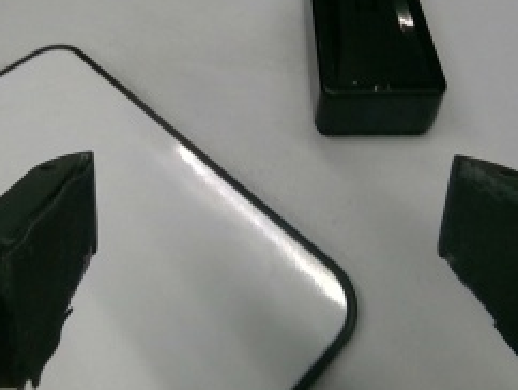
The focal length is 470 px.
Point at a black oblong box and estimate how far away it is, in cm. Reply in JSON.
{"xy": [377, 82], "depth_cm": 18.5}
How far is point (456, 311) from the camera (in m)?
0.155
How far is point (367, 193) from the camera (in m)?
0.185
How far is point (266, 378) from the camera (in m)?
0.145
